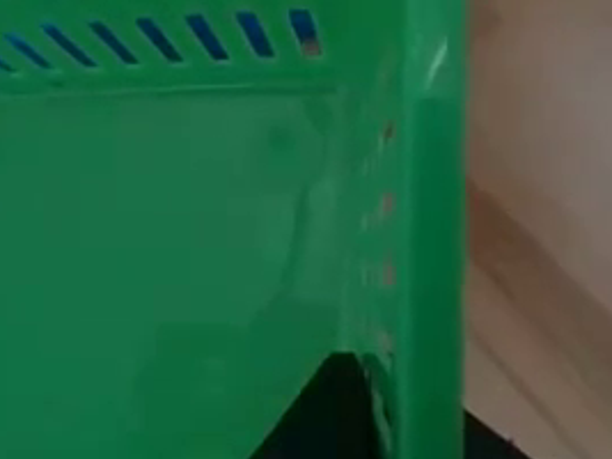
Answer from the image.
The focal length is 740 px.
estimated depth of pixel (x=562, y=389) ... 0.32 m.
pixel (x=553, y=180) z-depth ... 0.34 m.
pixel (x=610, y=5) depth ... 0.34 m.
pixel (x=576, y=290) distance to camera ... 0.32 m.
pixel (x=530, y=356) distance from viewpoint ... 0.33 m.
